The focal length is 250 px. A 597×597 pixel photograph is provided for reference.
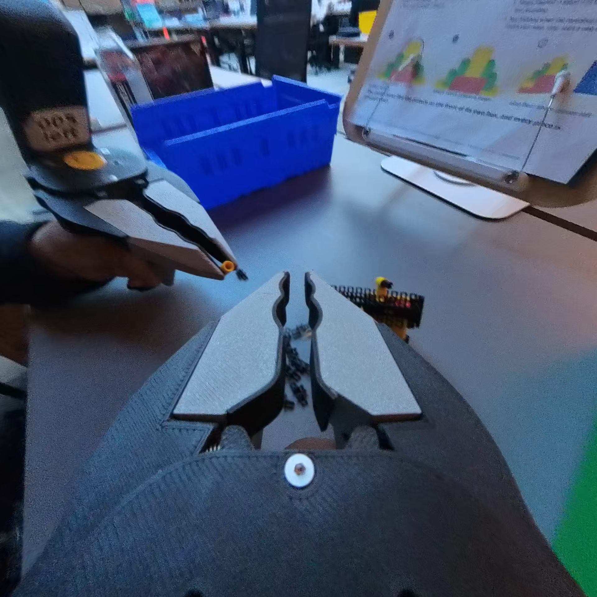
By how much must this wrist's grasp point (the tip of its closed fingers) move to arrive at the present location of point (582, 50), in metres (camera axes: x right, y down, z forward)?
(0.254, -0.208, 0.071)

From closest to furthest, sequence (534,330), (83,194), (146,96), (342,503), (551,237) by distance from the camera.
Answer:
(342,503)
(83,194)
(534,330)
(551,237)
(146,96)

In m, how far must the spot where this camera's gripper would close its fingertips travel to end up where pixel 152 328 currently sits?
0.184

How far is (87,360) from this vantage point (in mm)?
234

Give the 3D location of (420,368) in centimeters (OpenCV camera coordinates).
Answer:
(3.8, 2.2, 7.7)

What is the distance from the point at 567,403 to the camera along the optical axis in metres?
0.188

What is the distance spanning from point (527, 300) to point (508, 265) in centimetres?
5.2

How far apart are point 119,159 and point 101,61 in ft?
1.438

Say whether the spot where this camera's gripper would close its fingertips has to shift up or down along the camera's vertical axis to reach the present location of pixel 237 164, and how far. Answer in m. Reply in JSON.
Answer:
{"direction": "up", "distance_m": 0.181}

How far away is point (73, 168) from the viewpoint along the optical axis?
0.606ft

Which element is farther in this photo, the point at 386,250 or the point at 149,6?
the point at 149,6

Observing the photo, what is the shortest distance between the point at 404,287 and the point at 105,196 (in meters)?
0.277

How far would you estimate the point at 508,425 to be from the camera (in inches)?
7.14

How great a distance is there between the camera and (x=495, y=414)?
186 millimetres

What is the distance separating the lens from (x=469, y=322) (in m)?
0.237

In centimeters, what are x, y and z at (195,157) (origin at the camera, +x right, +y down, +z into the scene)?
(-13.4, -18.3, 32.5)

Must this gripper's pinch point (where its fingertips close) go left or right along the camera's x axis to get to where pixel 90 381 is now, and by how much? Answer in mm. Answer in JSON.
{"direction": "left", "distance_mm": 183}

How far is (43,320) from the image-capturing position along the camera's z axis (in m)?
0.268

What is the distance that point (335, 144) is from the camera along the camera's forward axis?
528 mm

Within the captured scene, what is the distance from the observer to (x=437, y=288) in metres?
0.266

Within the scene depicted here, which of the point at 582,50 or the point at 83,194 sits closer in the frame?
the point at 83,194

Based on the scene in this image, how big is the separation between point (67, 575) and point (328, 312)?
87 millimetres

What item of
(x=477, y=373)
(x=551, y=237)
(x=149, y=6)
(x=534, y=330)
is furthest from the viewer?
(x=149, y=6)

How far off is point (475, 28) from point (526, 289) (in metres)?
0.286

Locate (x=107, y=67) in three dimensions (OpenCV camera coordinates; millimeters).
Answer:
(-340, -412, 445)

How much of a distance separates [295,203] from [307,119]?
0.407ft

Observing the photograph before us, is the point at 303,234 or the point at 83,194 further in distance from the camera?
the point at 303,234
